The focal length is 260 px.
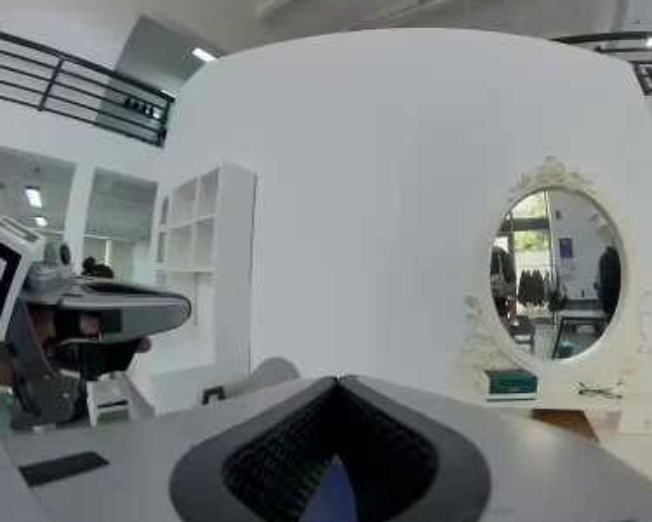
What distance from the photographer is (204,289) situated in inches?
63.06

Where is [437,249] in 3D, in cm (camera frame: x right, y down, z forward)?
(41.0, -3.9, 91.8)

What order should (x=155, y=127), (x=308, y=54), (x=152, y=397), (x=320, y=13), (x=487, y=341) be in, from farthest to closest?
(x=320, y=13) > (x=155, y=127) > (x=308, y=54) > (x=152, y=397) > (x=487, y=341)

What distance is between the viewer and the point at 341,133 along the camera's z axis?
3.876 ft

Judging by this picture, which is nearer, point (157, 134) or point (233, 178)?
point (233, 178)

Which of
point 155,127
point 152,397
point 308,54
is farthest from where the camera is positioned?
point 155,127

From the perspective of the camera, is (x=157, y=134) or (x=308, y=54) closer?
(x=308, y=54)

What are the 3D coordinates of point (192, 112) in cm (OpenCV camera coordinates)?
(-127.3, -136.9, 211.7)

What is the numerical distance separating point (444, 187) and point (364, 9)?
13.155 ft

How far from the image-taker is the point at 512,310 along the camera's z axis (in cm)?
76.3

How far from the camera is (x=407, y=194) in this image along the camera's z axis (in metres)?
0.990

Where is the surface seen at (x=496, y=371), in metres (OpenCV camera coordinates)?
(0.540, 0.364, 0.721)

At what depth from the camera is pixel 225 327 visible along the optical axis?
1.309m

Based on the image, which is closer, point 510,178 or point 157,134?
point 510,178

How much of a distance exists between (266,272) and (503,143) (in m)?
1.235

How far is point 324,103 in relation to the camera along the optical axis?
1251 mm

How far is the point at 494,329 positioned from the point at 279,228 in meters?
1.077

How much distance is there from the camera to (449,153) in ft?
2.953

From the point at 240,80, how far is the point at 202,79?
2.545 feet

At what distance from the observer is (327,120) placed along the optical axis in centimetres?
123.3

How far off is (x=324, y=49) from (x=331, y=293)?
1.401 m

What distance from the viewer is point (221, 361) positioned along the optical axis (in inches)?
50.28

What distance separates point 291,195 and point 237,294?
1.958 ft
